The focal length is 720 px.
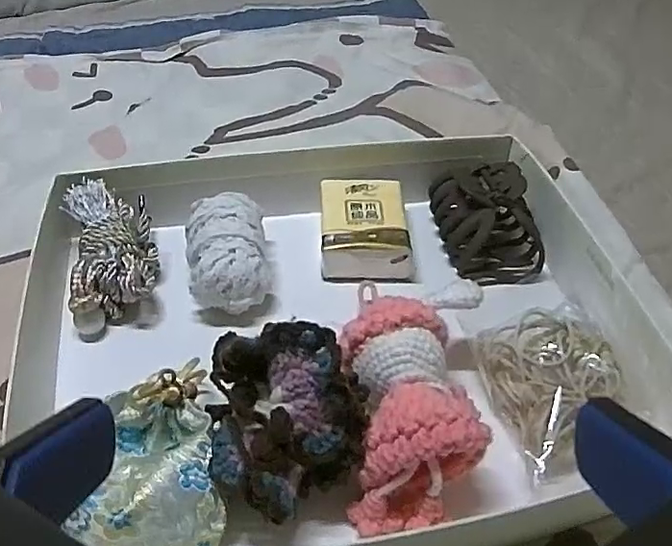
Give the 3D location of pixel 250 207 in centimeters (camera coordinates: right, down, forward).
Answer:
(-5.2, -3.9, 43.0)

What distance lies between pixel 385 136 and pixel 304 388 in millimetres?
307

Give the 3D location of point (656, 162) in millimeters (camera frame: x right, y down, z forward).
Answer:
(285, -95, 589)

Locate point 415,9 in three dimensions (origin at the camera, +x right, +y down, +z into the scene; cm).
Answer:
(8.9, -29.5, 76.4)

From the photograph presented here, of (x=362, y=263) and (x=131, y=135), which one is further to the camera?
(x=131, y=135)

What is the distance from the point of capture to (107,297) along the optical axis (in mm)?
394

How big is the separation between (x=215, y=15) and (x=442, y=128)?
0.33m

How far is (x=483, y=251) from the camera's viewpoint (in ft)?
1.43

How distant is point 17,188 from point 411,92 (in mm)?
330

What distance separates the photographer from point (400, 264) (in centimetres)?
43.2

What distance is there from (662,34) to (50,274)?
75.7 cm

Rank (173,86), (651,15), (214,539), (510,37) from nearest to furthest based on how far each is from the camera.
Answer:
1. (214,539)
2. (173,86)
3. (510,37)
4. (651,15)

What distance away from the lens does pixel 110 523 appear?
0.919 ft

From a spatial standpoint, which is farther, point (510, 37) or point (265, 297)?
point (510, 37)

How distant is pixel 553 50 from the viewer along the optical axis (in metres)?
0.74

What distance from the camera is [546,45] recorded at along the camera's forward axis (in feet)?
2.44

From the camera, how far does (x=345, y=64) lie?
63.8 cm

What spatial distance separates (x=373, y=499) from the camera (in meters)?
0.30

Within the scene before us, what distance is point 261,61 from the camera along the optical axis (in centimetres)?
64.0

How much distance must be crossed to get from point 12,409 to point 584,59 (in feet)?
2.20

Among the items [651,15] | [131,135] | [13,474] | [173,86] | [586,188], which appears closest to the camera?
[13,474]

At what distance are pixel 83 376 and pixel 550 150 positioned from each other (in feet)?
1.17
